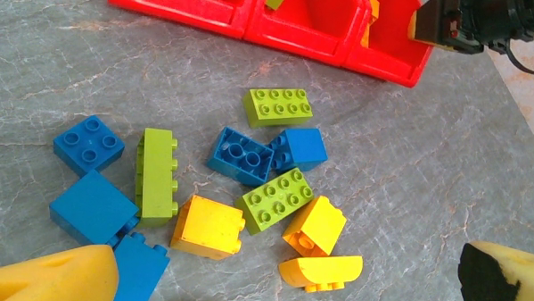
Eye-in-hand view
**Say left or right: where is the gripper relative to the yellow square brick at pixel (209, 224) in the picture?**
right

**If I jog the gripper right, will it be heading away from the narrow lime green brick at pixel (155, 186)?**
Yes.

